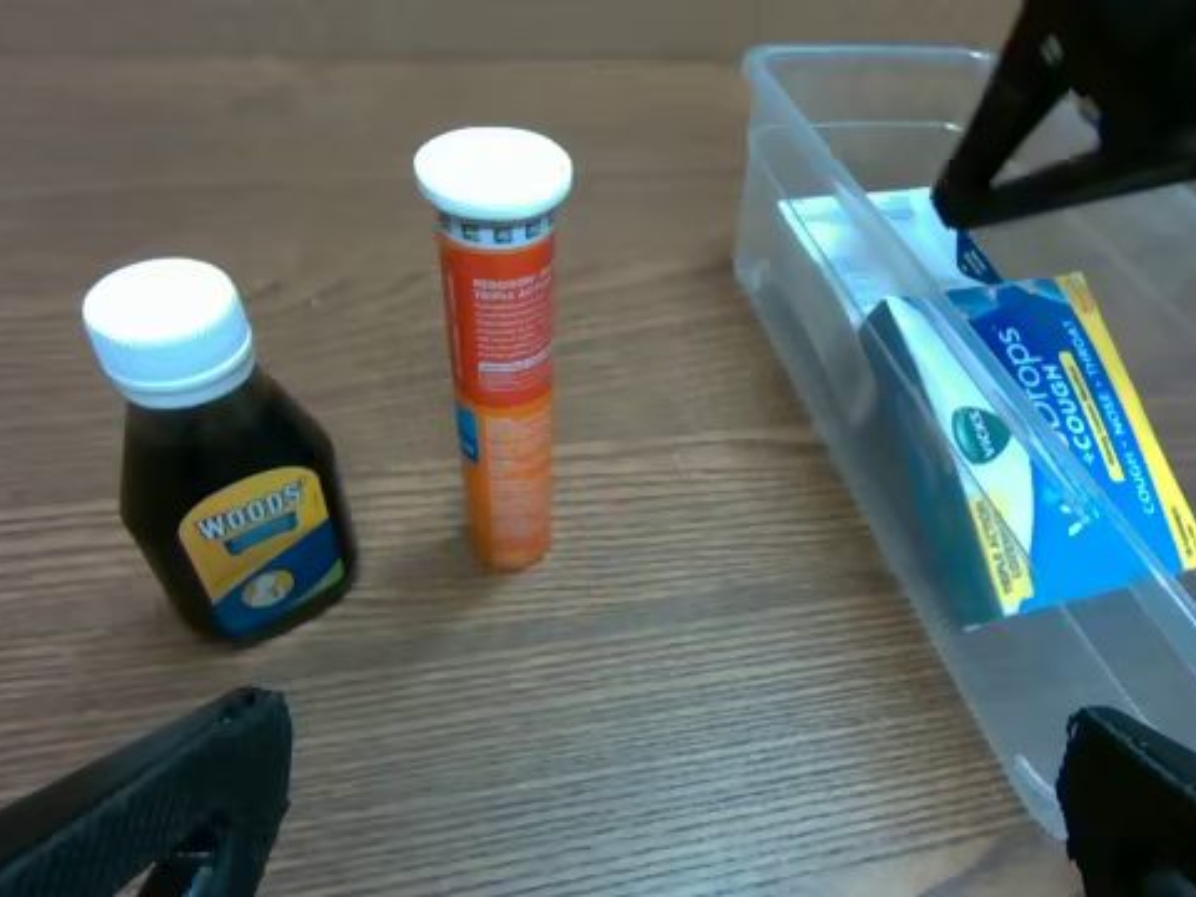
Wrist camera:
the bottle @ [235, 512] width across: 46 millimeters
